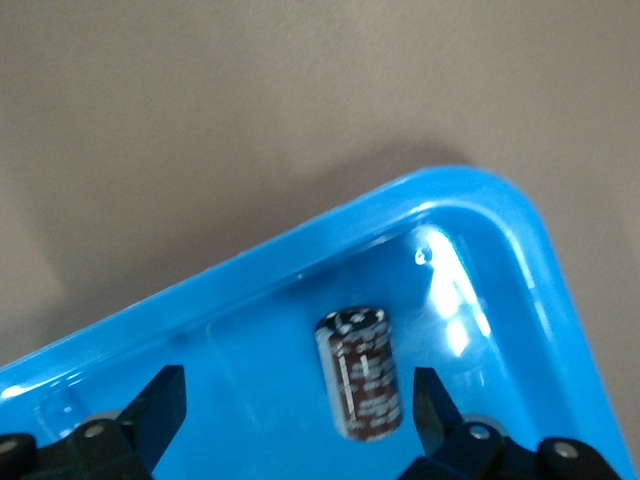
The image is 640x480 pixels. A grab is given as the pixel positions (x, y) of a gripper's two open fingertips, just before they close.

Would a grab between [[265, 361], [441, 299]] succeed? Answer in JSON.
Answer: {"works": true}

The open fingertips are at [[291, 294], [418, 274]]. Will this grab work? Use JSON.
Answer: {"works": false, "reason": "misses"}

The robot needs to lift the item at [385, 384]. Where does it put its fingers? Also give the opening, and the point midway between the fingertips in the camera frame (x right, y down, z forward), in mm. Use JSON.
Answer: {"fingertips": [[300, 373], [419, 353]], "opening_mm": 52, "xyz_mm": [16, 51, 165]}

